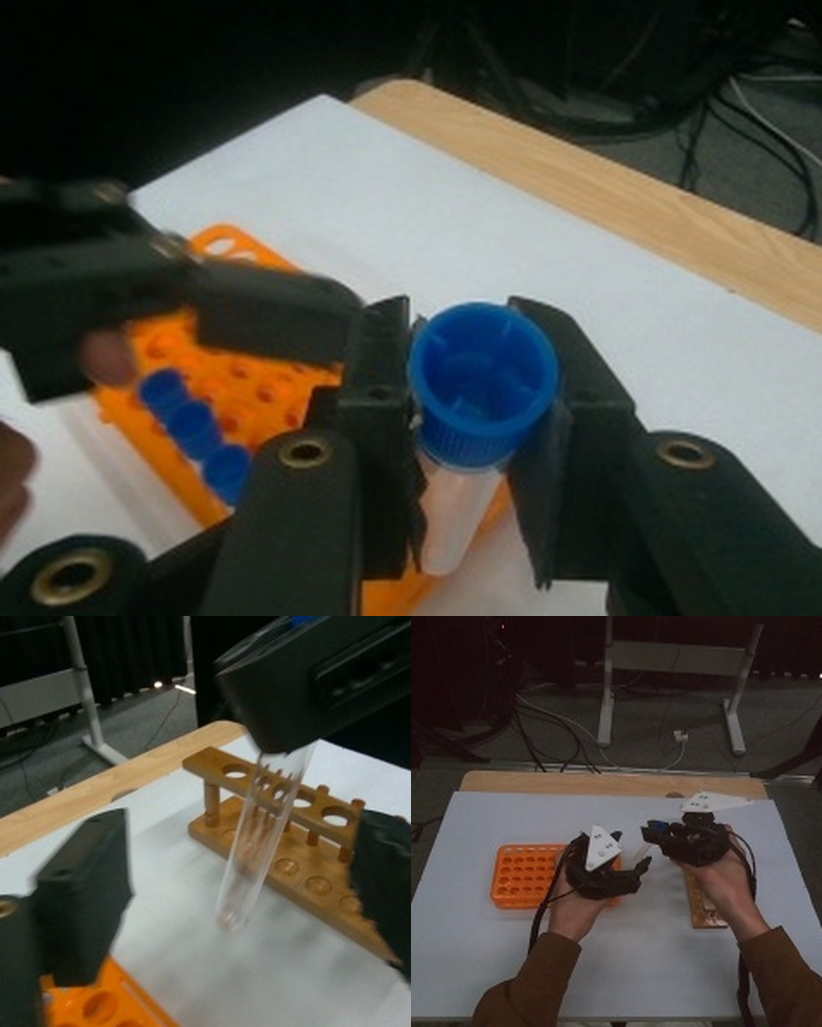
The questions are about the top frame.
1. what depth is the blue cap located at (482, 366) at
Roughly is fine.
About 9 centimetres.
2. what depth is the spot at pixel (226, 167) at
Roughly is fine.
About 53 centimetres.
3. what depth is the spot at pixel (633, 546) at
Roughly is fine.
About 7 centimetres.
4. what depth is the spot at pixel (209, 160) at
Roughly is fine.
About 54 centimetres.
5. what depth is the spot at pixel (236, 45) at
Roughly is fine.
About 116 centimetres.
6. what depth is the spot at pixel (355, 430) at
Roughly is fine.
About 7 centimetres.
